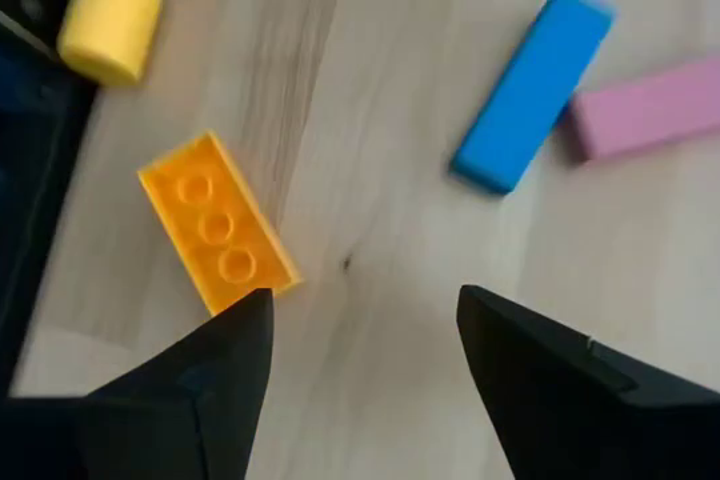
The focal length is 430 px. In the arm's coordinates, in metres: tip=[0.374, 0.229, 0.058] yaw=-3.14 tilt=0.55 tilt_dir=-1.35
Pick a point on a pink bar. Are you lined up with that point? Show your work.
Pink bar: at (683, 102)
Spot straight below the gripper: (367, 313)
Error right in the picture ≈ 0.113 m
Error up in the picture ≈ 0.073 m
Picture right, in the arm's axes = (cos(yaw), sin(yaw)) = (cos(-3.14), sin(-3.14)) = (-1.000, -0.002)
Picture up, in the arm's axes = (-sin(yaw), cos(yaw)) = (0.002, -1.000)
Move = error right * picture right + error up * picture up = 0.113 * (-1.000, -0.002) + 0.073 * (0.002, -1.000) = (-0.113, -0.073) m
Goal = tip + move = (0.374, 0.229) + (-0.113, -0.073) = (0.261, 0.156) m
Distance to move = sqrt((-0.113)^2 + (-0.073)^2) = 0.135 m
Lined up (within 0.02 m)? 0.135 >= 0.02, so no
